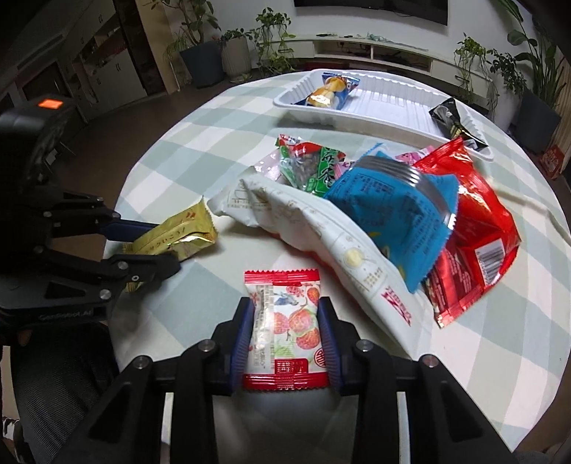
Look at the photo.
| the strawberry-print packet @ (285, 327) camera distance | 109 mm |
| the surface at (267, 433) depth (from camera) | 88 mm |
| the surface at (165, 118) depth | 1673 mm |
